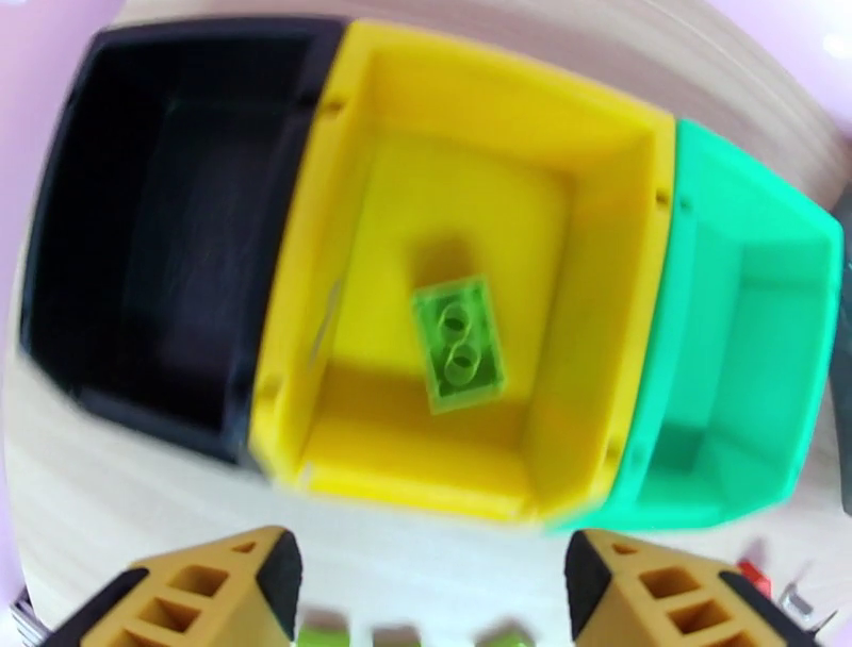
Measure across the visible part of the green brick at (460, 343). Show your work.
True size ≈ 3.1 cm
Opposite edges: (423, 351), (497, 337)
Size in pixels = √((497 − 423)² + (351 − 337)²) = 75 px
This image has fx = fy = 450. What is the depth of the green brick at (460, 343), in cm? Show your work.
Distance from the camera = focal length × true size / size in pixels = 450 × 3.1 / 75 = 18.6 cm
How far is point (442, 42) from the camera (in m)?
0.121
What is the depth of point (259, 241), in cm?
12.5
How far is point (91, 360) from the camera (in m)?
0.171
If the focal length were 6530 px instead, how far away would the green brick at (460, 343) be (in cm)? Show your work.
Distance from the camera = focal length × true size / size in pixels = 6530 × 3.1 / 75 = 269.9 cm
